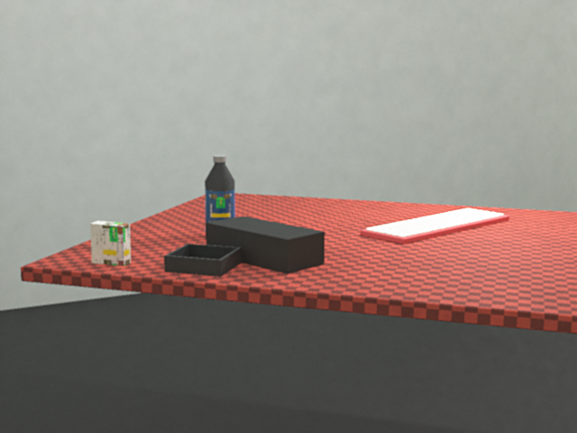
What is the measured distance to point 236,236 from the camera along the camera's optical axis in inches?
64.49

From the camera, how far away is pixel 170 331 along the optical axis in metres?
3.553

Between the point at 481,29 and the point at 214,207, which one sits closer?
the point at 214,207

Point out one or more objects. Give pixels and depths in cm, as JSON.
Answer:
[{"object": "keyboard", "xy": [434, 225], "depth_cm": 194.7}, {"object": "box", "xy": [269, 243], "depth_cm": 157.6}]

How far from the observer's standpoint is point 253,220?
5.654 ft

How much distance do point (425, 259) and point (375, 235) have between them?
214mm

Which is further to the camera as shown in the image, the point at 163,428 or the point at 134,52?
the point at 134,52

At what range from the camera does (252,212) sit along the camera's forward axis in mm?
2197

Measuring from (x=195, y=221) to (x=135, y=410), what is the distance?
38.26 inches

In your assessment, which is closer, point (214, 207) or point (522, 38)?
point (214, 207)

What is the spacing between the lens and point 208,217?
6.063ft

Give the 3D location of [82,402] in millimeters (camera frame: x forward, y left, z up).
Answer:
(2801, 709, -641)

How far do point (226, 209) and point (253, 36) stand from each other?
2531 mm

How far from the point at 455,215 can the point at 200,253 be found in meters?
0.754

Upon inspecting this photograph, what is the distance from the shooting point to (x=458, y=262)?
65.48 inches

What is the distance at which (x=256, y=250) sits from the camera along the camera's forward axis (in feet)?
5.260

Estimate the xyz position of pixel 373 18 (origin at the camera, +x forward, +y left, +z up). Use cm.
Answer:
(451.8, -47.3, 109.8)

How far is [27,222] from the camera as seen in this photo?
12.539 ft
